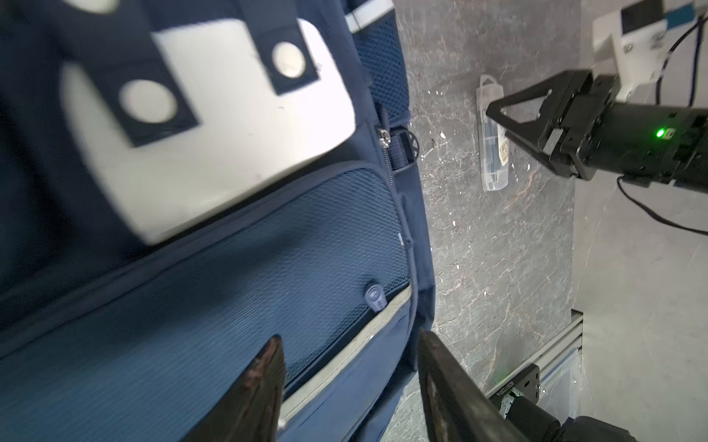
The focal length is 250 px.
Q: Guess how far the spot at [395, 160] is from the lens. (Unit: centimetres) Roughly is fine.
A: Depth: 21 centimetres.
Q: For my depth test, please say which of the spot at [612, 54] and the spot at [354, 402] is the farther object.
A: It's the spot at [612, 54].
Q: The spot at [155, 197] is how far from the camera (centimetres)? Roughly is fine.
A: It's roughly 10 centimetres from the lens.
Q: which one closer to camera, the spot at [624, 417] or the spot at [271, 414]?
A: Pretty sure it's the spot at [271, 414].
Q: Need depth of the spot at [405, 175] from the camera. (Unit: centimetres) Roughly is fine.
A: About 22 centimetres from the camera.
